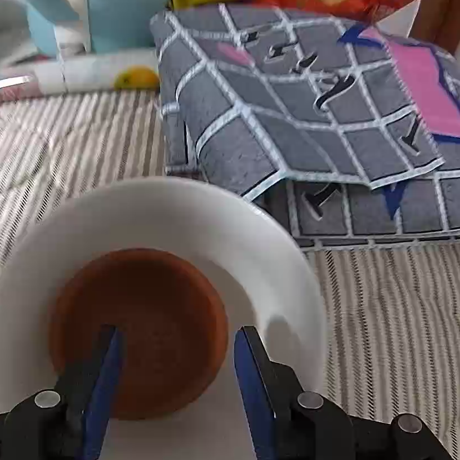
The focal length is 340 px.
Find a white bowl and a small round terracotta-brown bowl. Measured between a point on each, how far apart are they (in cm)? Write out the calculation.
White bowl: at (194, 454), depth ≈ 10.2 cm
Small round terracotta-brown bowl: at (167, 309), depth ≈ 14.1 cm
Gap across the image ≈ 4.6 cm
Depth gap = 14.1 - 10.2 = 3.9 cm
Distance = √(gap across the image² + depth gap²) = √(4.6² + 3.9²) = 6.0 cm
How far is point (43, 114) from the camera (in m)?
0.249
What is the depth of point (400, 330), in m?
0.163
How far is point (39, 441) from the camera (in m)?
0.060
